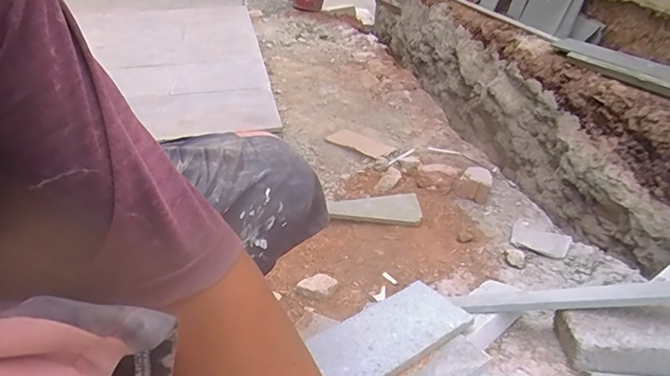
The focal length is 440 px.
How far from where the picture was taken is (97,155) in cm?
23.8

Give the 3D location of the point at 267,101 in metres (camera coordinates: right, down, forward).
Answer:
(-0.202, -0.261, 1.307)

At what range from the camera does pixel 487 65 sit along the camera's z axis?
103.67 inches

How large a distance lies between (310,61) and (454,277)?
5.495ft

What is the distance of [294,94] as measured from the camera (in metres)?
1.840

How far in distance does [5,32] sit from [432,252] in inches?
34.97

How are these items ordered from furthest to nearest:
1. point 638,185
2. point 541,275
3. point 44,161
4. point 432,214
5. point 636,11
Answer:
point 636,11
point 638,185
point 432,214
point 541,275
point 44,161

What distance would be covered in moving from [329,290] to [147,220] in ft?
1.997

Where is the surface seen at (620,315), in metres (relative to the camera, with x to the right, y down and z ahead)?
(0.436, 0.195, 0.666)

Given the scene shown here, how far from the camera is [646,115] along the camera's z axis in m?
1.582

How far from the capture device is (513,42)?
8.242 ft

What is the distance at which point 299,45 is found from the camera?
8.146 feet

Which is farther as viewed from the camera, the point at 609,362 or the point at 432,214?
the point at 432,214

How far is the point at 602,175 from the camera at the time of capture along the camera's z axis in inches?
64.76

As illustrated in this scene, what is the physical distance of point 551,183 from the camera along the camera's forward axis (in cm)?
194.6

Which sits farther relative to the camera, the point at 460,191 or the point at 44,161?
the point at 460,191

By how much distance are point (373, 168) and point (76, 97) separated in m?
1.075

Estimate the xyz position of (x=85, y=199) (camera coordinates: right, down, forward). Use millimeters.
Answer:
(-135, 6, 237)

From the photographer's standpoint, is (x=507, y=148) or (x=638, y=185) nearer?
(x=638, y=185)

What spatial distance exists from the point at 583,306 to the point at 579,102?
57.98 inches

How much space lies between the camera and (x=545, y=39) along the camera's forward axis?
8.195 ft

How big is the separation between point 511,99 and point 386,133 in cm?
106.9

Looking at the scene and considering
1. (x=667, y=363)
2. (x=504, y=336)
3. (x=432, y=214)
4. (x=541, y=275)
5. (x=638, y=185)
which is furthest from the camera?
(x=638, y=185)
